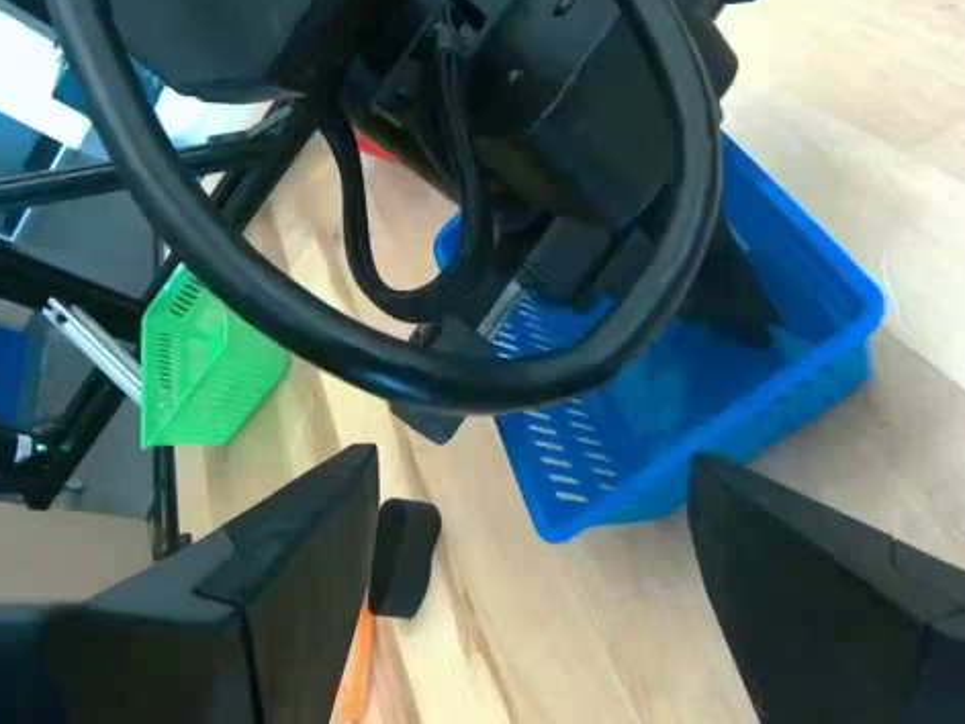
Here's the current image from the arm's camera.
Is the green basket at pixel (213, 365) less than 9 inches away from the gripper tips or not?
No.
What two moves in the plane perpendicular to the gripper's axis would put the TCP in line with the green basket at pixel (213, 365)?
Left: 7.1 inches / down: 3.8 inches.
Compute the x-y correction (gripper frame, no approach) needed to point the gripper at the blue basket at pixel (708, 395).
Right: 2.8 inches / down: 1.6 inches.
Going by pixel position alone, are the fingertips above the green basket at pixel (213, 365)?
No.
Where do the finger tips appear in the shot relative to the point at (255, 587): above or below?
Above.
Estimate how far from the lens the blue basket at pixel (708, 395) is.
9.4 inches.
